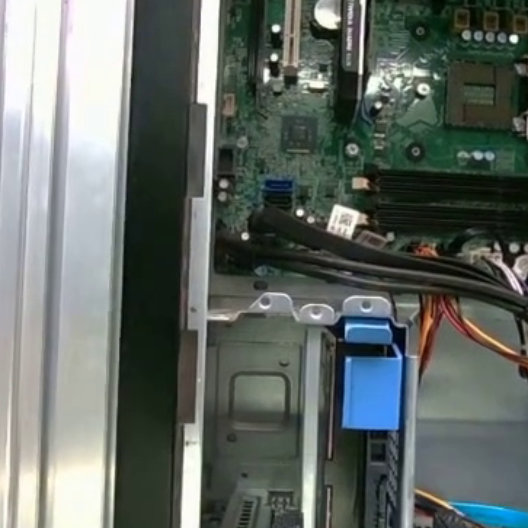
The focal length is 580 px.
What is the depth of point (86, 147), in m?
0.35
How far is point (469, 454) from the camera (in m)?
0.38
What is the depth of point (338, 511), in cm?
21.7
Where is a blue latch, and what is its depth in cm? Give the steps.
Position in the image: (374, 367)
Opposite edges: (372, 320), (372, 429)
Size in the image = 429 − 320 = 109 px
True size ≈ 4.1 cm
Distance = focal length × true size / size in the image = 580 × 4.1 / 109 = 21.8 cm
